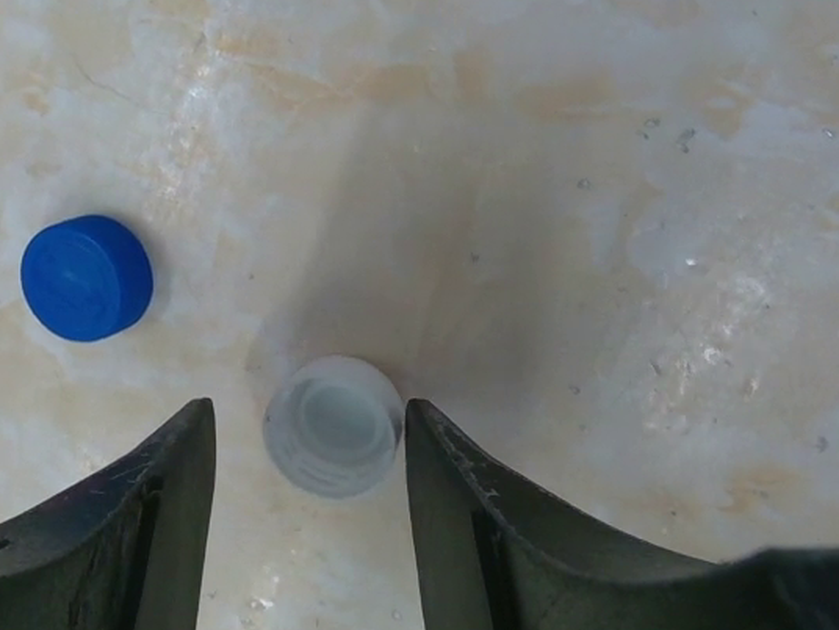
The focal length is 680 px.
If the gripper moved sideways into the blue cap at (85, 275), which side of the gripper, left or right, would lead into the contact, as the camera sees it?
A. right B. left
B.

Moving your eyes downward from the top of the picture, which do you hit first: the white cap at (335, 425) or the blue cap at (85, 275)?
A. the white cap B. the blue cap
B.

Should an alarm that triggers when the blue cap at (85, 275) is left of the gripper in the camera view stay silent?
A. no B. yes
A.

